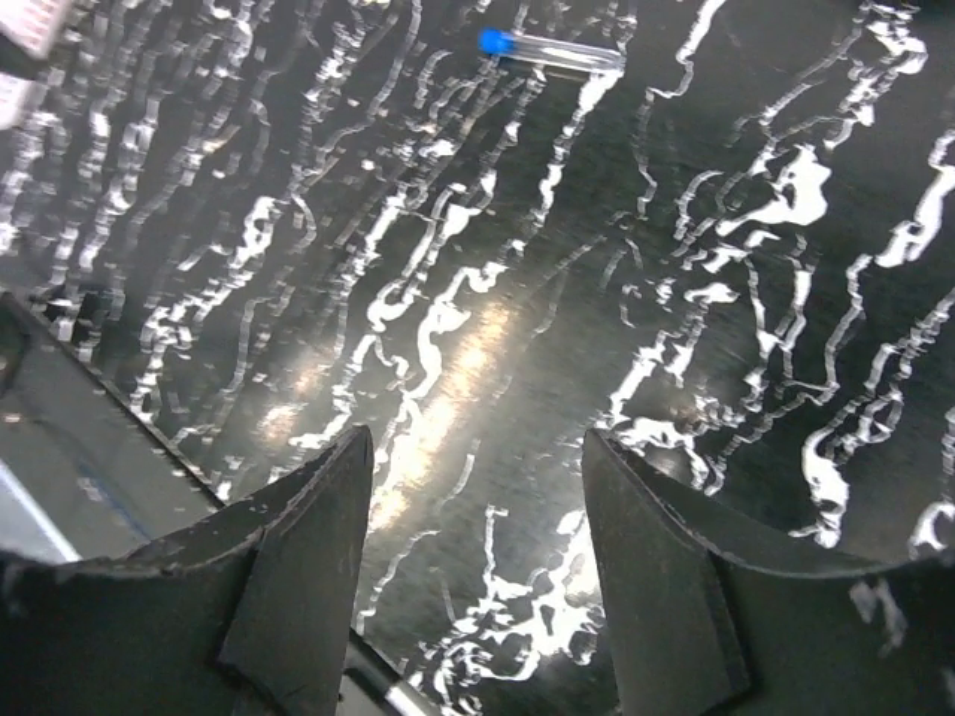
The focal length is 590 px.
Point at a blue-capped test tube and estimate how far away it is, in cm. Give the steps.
Location: (515, 45)
Edges: (479, 39), (623, 65)
Size in pixels = sqrt((623 - 479)^2 + (65 - 39)^2) = 146 px
True size ≈ 8.9 cm
Distance = focal length * true size / size in pixels = 590 * 8.9 / 146 = 36.0 cm
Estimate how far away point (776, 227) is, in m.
0.292
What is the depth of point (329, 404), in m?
0.390
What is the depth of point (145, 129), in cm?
48.3
